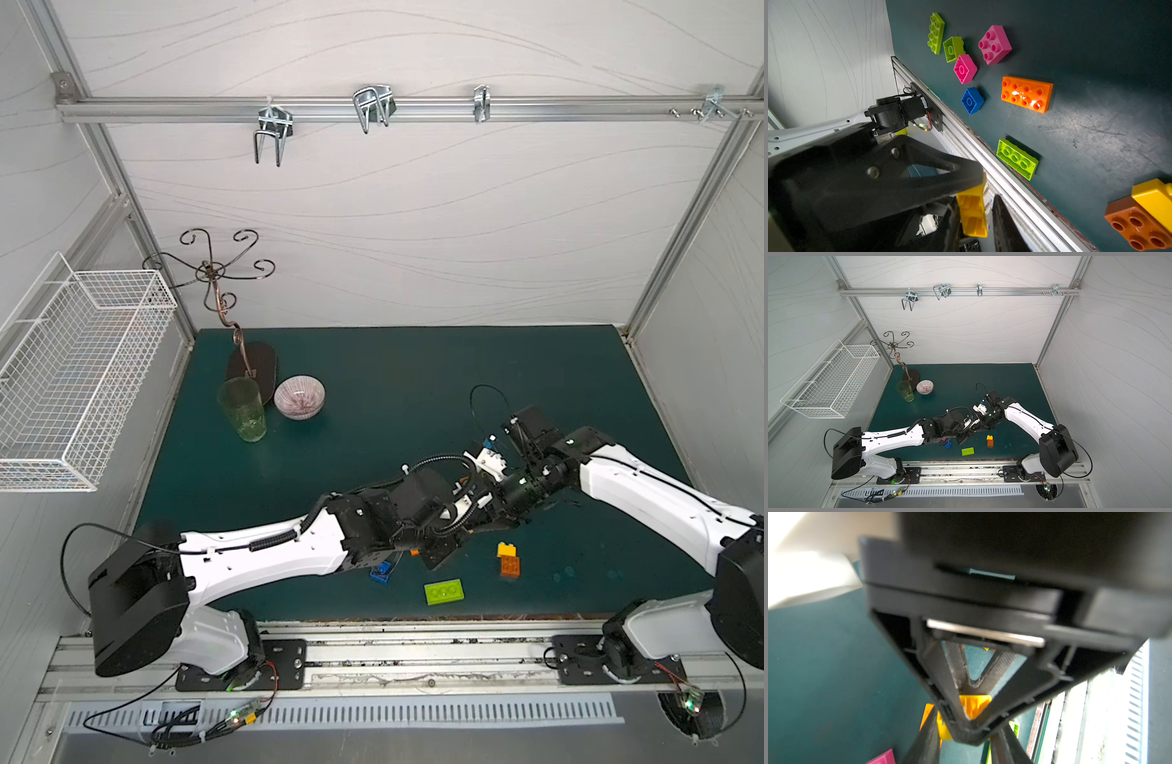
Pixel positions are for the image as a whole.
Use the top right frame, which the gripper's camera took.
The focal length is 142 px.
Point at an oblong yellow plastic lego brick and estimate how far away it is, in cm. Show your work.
Position in the image: (972, 215)
Endpoints: (958, 205), (983, 204)
Span in pixels = √((983 − 958)² + (205 − 204)²) = 25 px
True span ≈ 1.6 cm
Depth = focal length × true span ÷ span in pixels = 142 × 1.6 ÷ 25 = 9.1 cm
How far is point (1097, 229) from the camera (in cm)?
16.7
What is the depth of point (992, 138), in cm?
25.9
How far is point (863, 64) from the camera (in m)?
0.55
